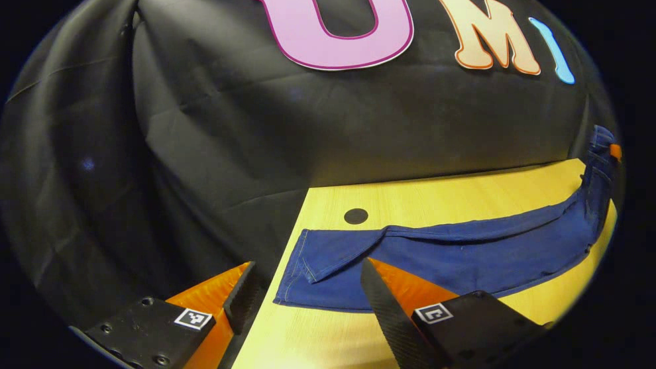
point column 291, row 140 compared to point column 365, row 284, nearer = point column 365, row 284
point column 310, row 148 to point column 336, row 59 straight line = 22.7 cm
point column 365, row 284 to point column 438, row 61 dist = 43.8 cm
closer to viewer point column 264, row 79 vs point column 310, row 148 = point column 264, row 79
point column 438, row 61 depth (from camera) = 30.8 cm
closest to lens, point column 203, row 316 or point column 336, row 59 = point column 203, row 316
